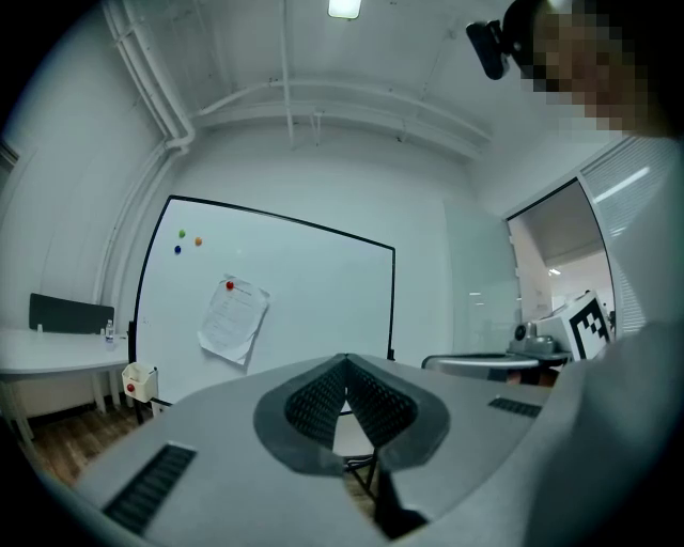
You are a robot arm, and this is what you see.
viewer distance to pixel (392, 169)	1.59 m
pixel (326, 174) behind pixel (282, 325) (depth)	0.85 m
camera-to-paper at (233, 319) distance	0.53 m
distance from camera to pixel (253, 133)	1.52 m
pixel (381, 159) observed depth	1.61 m
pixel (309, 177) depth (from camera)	1.42 m
